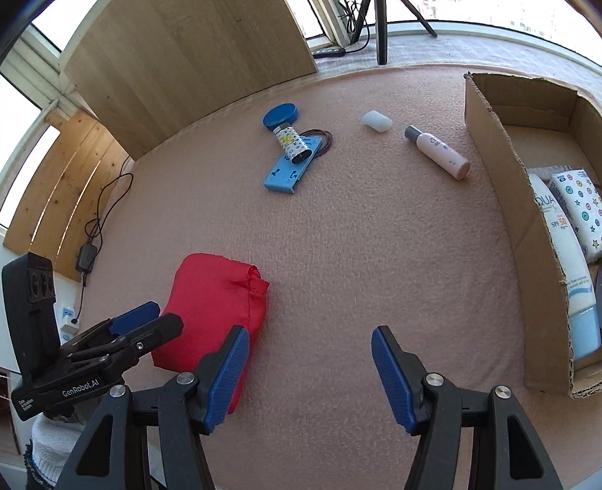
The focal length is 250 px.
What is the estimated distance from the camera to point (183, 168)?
37.8 cm

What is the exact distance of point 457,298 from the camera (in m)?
0.14

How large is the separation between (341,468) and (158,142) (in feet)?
2.25

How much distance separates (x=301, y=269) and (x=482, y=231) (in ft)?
0.49

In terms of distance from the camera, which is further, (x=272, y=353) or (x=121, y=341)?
(x=272, y=353)

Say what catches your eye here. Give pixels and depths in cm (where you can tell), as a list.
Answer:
- pink bottle (438, 152): 17.9 cm
- tissue pack (587, 212)
- wooden panel (196, 49)
- sunscreen tube (565, 261)
- blue round lid (281, 113): 30.1 cm
- tripod (382, 24)

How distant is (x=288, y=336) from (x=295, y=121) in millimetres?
260

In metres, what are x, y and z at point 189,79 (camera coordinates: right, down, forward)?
(-0.219, -0.330, 0.373)

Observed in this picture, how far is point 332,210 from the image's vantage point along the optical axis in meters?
0.22

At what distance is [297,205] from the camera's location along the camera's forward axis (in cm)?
23.4

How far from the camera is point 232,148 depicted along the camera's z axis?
1.088 ft

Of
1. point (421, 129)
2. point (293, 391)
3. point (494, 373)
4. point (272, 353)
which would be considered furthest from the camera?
point (421, 129)

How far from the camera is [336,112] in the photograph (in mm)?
275

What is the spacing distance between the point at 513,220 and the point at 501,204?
0.090ft

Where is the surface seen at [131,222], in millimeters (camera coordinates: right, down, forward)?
(-329, -51, 398)

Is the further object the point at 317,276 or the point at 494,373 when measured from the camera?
the point at 317,276

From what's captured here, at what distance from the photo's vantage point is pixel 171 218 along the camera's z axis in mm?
326

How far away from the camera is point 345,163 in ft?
0.76
